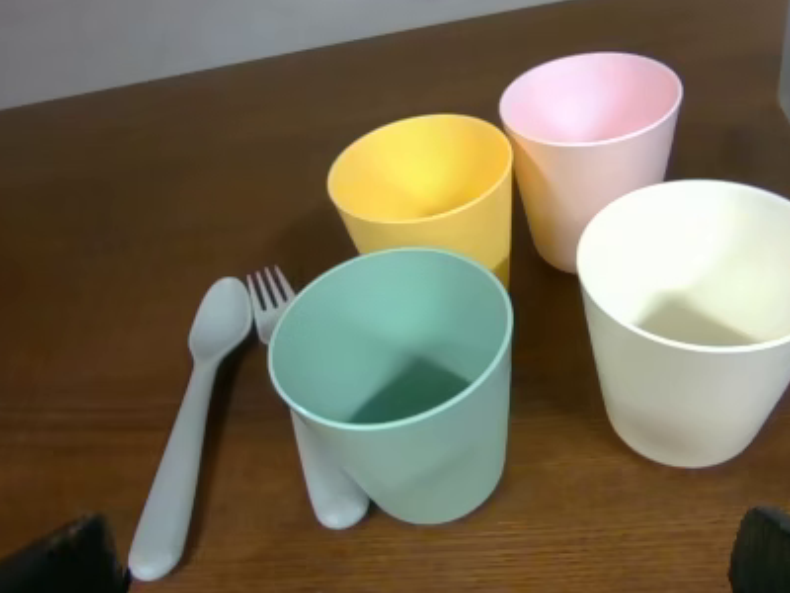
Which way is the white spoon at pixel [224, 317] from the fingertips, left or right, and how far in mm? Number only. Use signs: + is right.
-109
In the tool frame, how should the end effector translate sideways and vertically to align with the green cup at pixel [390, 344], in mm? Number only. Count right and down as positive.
[-17, 48]
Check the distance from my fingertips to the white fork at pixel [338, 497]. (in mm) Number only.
165
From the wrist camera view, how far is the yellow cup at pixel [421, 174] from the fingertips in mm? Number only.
227
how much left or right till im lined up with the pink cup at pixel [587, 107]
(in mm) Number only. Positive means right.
74
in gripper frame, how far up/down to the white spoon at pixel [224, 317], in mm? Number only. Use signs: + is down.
74
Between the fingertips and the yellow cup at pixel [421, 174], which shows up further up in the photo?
the yellow cup at pixel [421, 174]
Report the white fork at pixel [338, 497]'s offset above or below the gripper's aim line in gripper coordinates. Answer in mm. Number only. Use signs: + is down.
102
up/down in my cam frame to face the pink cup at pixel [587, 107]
up
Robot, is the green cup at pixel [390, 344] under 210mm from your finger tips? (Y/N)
Y
